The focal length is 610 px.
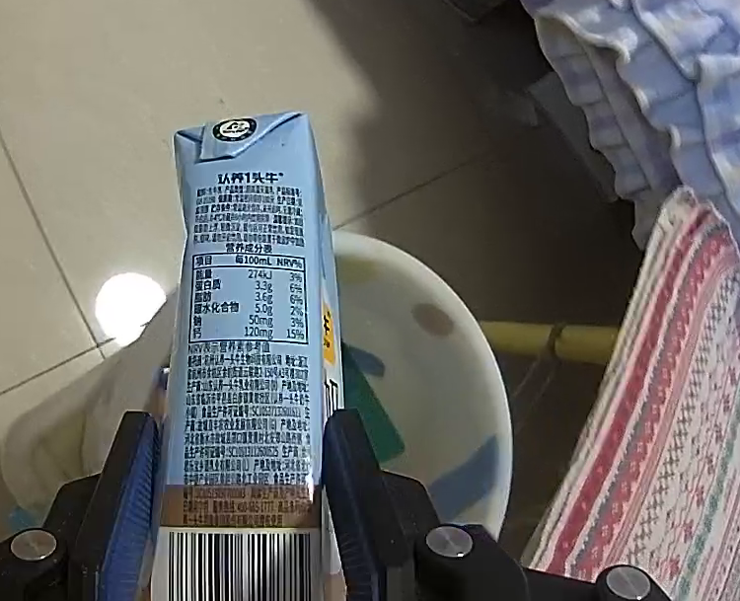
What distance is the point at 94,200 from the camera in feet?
1.61

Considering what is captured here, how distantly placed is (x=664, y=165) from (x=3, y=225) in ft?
1.90

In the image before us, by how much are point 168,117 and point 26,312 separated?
9.31 inches

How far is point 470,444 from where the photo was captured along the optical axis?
29.0 cm

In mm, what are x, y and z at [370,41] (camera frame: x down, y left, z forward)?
(-330, -10, 731)

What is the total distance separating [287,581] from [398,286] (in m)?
0.18

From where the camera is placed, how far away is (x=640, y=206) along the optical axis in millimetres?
562

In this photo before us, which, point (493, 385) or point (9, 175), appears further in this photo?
point (9, 175)

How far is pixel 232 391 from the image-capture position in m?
0.11

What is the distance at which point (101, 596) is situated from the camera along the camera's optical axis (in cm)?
6.7

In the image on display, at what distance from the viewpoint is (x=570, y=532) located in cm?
28.1

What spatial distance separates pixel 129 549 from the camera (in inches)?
3.33

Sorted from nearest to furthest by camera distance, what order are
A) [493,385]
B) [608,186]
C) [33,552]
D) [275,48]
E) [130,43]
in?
[33,552], [493,385], [130,43], [275,48], [608,186]

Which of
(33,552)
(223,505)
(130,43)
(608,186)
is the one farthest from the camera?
(608,186)

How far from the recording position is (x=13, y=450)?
12.04 inches

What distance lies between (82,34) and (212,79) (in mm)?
145

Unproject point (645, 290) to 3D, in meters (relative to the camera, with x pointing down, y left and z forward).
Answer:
(-0.005, -0.185, 0.375)

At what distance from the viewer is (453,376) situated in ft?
0.96

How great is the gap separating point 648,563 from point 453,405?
0.575 ft

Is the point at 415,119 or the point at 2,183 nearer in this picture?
the point at 2,183

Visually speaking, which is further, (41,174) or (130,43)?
(130,43)

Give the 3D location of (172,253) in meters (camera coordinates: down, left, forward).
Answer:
(-0.042, 0.177, 0.521)

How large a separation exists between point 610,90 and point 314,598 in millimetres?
512
